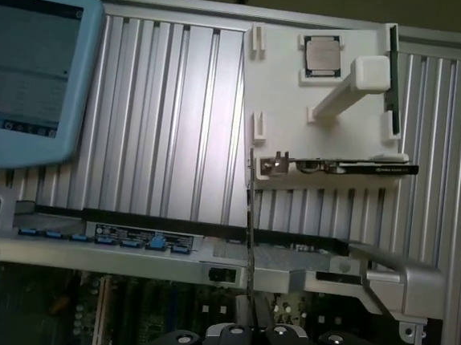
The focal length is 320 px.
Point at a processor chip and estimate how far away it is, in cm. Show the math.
Pixel: (322, 53)
Edge pixels: (322, 36), (323, 76)
Apparent size = sqrt((323 - 322)^2 + (76 - 36)^2) = 40 px
True size ≈ 5.3 cm
Depth = focal length * true size / apparent size = 320 * 5.3 / 40 = 42.4 cm
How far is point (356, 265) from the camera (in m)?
0.25
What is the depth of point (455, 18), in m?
1.35
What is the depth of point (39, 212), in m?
0.39
